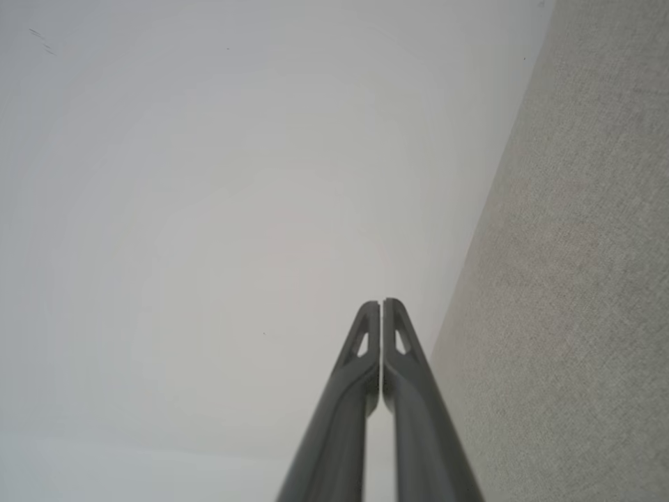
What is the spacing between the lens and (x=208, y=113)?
49.5cm

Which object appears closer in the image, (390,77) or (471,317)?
(471,317)

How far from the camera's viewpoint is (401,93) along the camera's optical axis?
1.568 feet

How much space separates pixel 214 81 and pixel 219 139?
7.5 centimetres

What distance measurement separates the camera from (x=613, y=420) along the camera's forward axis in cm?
15.9

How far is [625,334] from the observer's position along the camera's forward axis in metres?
0.157

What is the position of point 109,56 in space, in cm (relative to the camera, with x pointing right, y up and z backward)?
(-28.8, 25.0, -46.2)

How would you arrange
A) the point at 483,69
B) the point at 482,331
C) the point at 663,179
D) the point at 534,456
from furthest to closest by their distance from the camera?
the point at 483,69 → the point at 482,331 → the point at 534,456 → the point at 663,179

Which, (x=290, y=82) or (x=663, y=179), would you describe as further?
(x=290, y=82)

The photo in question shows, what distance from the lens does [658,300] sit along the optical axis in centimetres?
14.1

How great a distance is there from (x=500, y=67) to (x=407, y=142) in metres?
0.165

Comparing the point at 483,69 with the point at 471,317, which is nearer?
the point at 471,317

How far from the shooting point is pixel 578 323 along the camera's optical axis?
0.191 meters

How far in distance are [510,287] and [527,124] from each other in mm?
152

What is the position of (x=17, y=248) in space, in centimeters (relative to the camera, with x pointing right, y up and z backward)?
(-49.9, 0.4, -58.2)

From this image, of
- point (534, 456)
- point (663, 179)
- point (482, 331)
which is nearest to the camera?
point (663, 179)

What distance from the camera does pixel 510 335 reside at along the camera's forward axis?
269mm

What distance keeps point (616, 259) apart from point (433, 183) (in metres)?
0.377

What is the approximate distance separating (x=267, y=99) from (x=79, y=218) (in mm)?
346

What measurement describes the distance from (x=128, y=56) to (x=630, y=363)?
0.599 meters

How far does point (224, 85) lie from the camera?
477mm

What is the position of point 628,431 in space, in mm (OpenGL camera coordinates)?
(143, -89, -150)

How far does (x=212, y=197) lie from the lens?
1.802 feet
